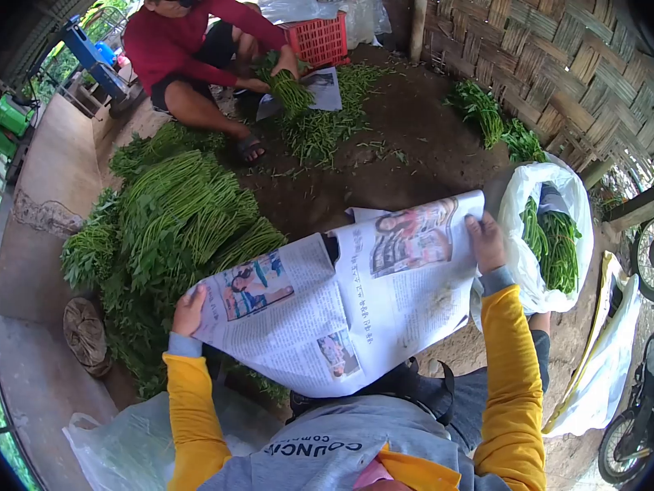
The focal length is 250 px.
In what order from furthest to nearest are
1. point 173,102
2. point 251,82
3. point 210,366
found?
point 251,82, point 210,366, point 173,102

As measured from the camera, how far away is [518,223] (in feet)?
1.242

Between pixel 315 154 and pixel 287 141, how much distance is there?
0.494 feet

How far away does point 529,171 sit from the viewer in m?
0.465

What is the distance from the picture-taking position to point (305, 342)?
0.359m

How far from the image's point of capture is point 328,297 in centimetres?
37.5

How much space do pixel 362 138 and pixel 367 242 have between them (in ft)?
2.442

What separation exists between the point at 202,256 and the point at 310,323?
0.466 meters

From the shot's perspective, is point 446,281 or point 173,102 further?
point 173,102

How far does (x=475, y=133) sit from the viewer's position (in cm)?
90.6

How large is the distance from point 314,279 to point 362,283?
75 mm

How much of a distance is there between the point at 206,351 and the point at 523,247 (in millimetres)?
939

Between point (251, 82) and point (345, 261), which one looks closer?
point (345, 261)

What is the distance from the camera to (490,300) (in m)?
0.348

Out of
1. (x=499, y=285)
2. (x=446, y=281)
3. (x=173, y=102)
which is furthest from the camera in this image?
(x=173, y=102)

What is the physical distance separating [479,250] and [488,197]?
0.316 metres

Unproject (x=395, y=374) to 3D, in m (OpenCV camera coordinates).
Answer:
(0.123, 0.233, 0.399)

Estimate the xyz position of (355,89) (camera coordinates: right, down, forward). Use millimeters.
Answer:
(131, -739, 1021)

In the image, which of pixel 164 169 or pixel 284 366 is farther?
pixel 164 169

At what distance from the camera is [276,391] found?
2.129 ft

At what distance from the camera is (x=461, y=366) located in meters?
0.684

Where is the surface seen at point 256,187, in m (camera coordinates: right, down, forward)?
(-0.269, -0.221, 0.918)

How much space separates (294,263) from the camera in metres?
0.398
